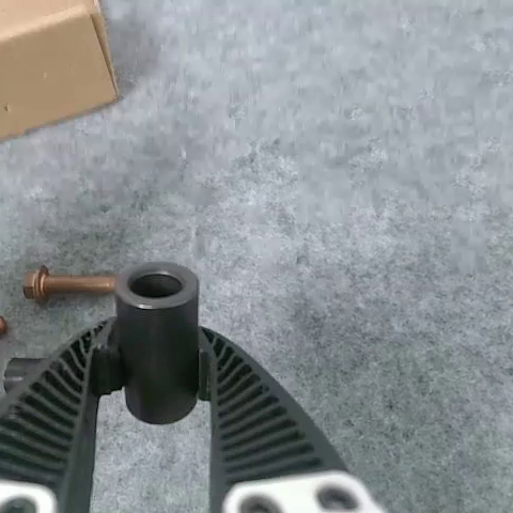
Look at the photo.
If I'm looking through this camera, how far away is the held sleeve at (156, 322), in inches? About 4.2 inches
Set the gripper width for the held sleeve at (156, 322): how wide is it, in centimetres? About 1.9 centimetres
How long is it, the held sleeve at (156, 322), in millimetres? About 42 millimetres
